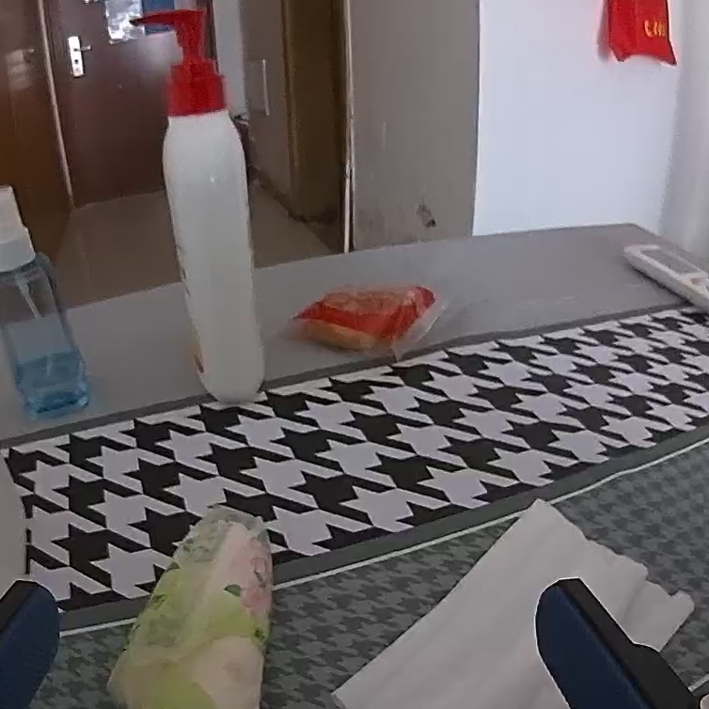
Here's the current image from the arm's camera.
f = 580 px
### If image x increased to the left instead, would the x of the white pump bottle at pixel column 212, row 232 minus the x of the red-orange packet at pixel column 368, row 317 be negative or positive?
positive

### If a laser dot intended for the red-orange packet at pixel column 368, row 317 fell on the blue spray bottle at pixel column 29, row 326, would the dot be off to the left or right of where it should be?
left

### In standard pixel coordinates, does the blue spray bottle at pixel column 29, row 326 have a larger x-coordinate than the white pump bottle at pixel column 212, row 232?
no

### Would the folded white cloth at pixel column 509, row 665 have to move rightward in the picture to reach its centre?
no

